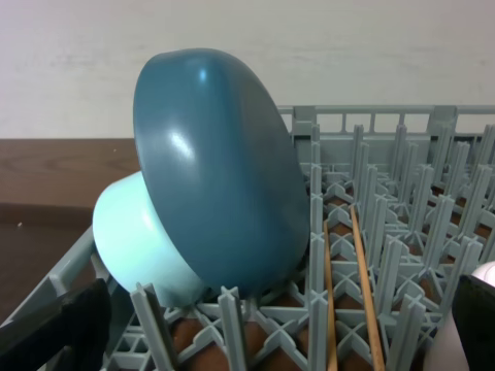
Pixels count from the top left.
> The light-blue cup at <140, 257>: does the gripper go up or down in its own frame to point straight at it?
down
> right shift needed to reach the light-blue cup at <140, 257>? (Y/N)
N
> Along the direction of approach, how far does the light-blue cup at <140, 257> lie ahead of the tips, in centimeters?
11.1 cm
